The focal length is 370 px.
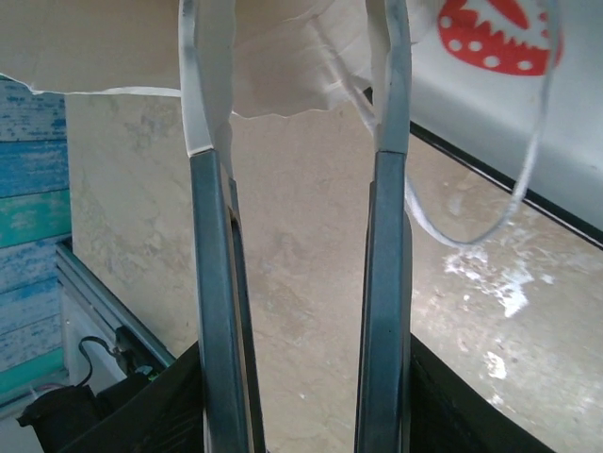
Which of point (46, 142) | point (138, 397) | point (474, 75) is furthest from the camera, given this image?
point (46, 142)

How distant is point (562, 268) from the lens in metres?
0.170

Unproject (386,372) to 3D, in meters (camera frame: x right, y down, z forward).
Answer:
(0.016, 0.028, 0.070)

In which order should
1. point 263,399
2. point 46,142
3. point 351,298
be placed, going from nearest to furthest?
1. point 351,298
2. point 263,399
3. point 46,142

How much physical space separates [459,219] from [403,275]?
13.8cm

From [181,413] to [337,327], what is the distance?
206 millimetres

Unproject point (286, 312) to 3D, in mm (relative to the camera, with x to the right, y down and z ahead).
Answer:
(-12, 70, 293)

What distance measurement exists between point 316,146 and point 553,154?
13.2cm

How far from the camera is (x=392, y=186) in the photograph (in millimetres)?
76

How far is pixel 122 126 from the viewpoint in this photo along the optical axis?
0.394 m

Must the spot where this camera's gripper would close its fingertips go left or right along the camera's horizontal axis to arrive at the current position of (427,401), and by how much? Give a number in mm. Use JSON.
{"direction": "right", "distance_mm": 22}

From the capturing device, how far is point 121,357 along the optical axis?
19.34 inches

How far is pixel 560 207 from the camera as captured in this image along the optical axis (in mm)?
152

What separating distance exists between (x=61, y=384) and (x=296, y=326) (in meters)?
0.653

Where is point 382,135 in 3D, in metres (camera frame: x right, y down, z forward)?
(0.017, -0.019, 0.079)

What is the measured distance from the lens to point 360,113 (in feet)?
0.712

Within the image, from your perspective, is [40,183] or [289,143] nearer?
[289,143]

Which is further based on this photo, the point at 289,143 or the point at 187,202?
the point at 187,202

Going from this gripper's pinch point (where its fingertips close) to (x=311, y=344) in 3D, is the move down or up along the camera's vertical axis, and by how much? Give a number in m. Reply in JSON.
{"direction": "down", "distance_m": 0.060}

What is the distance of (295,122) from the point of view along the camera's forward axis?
249 millimetres

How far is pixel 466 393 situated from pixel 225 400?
0.144ft

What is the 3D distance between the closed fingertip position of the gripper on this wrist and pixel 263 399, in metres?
0.275

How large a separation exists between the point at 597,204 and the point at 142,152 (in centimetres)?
37.0

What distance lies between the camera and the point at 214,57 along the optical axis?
8.9cm

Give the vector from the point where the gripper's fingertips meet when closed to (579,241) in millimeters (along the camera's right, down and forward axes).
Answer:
(123, -25, 68)

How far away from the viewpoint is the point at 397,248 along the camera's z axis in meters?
0.074

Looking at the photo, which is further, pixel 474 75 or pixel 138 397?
pixel 474 75
